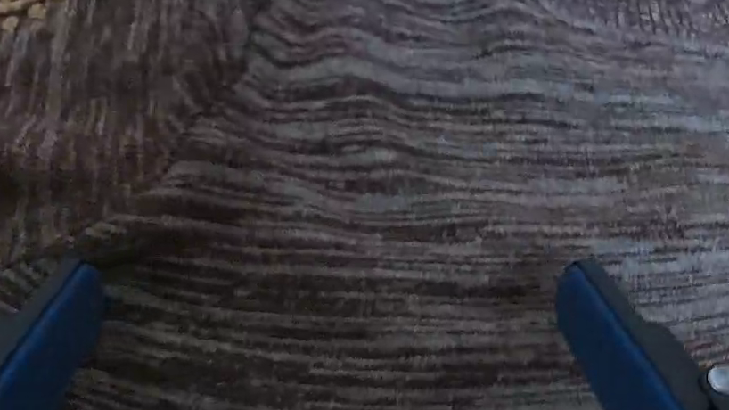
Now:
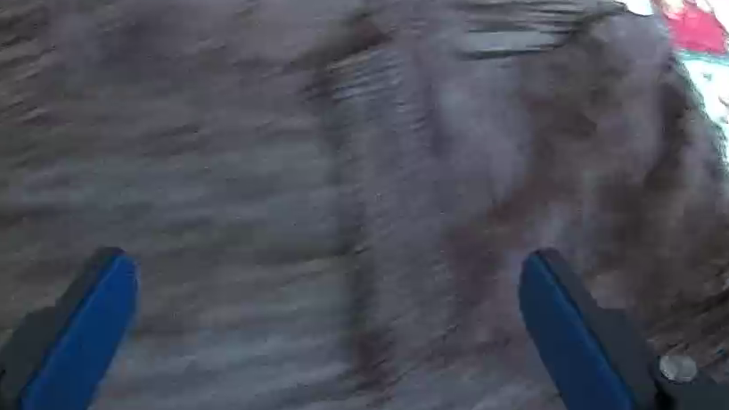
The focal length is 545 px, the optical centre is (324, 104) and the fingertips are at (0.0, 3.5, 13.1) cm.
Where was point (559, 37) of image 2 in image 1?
out of view
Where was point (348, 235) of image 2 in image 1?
out of view
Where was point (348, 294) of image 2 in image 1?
out of view
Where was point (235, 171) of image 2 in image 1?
[689, 85]
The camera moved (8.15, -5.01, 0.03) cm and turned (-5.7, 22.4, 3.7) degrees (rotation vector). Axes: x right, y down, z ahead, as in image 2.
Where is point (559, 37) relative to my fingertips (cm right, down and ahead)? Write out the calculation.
Match in image 1: out of view, so can't triangulate
Estimated depth: about 24.4 cm
Right of the camera: about 11.3 cm
Down from the camera: about -3.2 cm
Offset = (right, down, depth) - fingertips = (11.3, -3.2, 24.4) - (0.0, 3.5, 13.1) = (11.3, -6.7, 11.3) cm
Between the fingers? no
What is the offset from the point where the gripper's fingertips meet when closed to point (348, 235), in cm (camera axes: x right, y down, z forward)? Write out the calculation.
Match in image 1: out of view, so can't triangulate
Estimated depth: about 17.4 cm
Right of the camera = (x - centre x) * depth / focal length = (348 - 324) * 17.4 / 545 = 0.8 cm
Down from the camera = (y - centre y) * depth / focal length = (235 - 104) * 17.4 / 545 = 4.2 cm
Offset = (right, down, depth) - fingertips = (0.8, 4.2, 17.4) - (0.0, 3.5, 13.1) = (0.8, 0.7, 4.3) cm
Between the fingers? no
